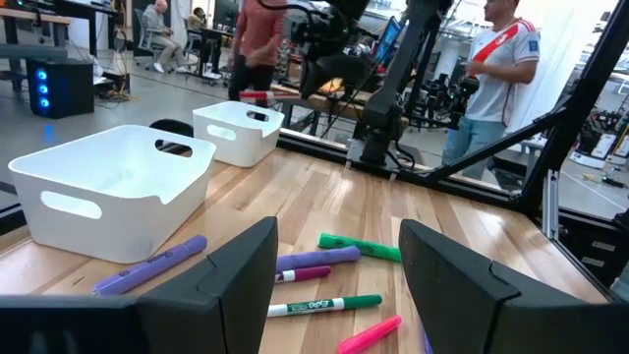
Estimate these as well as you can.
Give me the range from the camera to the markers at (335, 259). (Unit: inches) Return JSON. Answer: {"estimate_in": 15.4}
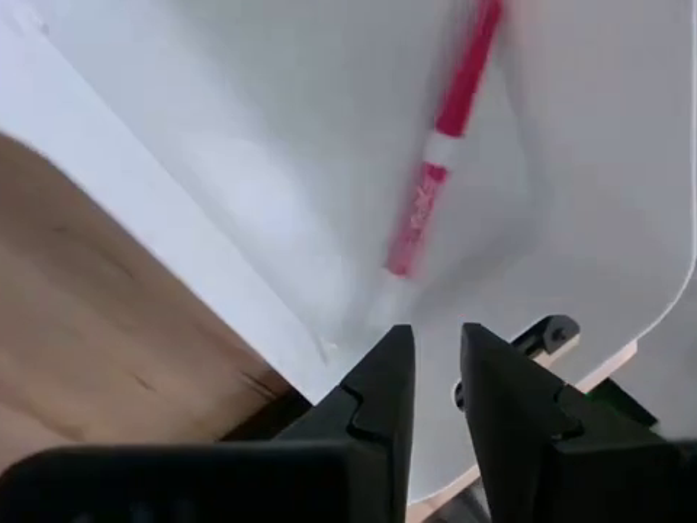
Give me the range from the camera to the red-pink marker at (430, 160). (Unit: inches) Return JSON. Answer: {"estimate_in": 7.3}
